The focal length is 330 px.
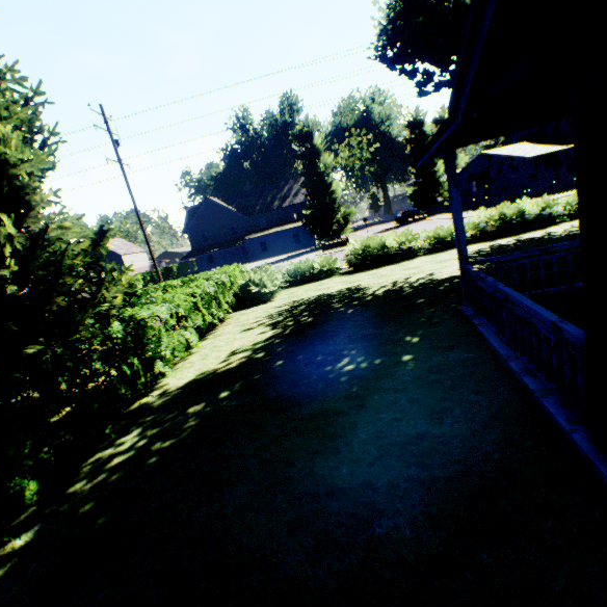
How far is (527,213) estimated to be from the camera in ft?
56.0

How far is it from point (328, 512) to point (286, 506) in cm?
49

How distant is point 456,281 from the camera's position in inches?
425

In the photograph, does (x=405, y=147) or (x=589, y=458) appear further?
(x=405, y=147)

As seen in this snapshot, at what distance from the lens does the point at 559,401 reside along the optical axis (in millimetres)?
3831

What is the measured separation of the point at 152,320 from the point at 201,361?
178 cm

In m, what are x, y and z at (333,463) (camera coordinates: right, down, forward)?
(0.36, 1.94, 4.04)

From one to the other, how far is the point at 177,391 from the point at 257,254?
43516 mm

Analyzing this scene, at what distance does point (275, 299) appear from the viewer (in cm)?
1539

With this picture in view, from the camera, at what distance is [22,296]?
663 cm

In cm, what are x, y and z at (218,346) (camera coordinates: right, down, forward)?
(-260, 132, 1019)

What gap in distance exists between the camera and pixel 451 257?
1498 centimetres

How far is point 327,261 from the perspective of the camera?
703 inches

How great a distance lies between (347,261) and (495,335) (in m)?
12.3

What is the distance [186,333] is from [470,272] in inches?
304

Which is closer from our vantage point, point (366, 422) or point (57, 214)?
point (366, 422)

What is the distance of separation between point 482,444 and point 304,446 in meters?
2.18

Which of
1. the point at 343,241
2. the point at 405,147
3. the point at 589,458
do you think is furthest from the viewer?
the point at 405,147

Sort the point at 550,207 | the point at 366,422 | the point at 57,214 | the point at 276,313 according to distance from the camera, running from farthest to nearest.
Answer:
the point at 550,207 → the point at 276,313 → the point at 57,214 → the point at 366,422

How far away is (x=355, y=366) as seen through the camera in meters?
6.50

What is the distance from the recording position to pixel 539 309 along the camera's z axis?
4.00 m

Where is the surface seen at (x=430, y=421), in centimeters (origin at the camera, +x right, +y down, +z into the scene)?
(166, 154, 435)

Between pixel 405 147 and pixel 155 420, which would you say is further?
pixel 405 147
